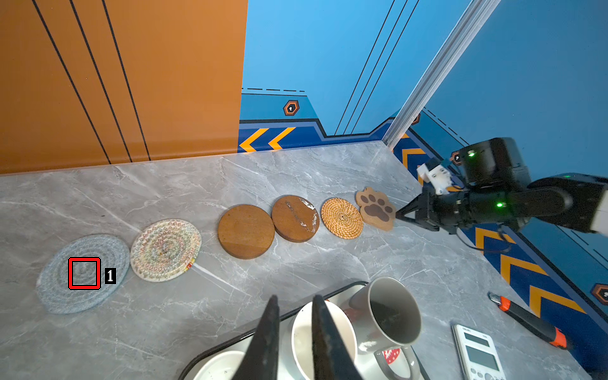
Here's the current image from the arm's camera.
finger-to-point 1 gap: 38.8 cm
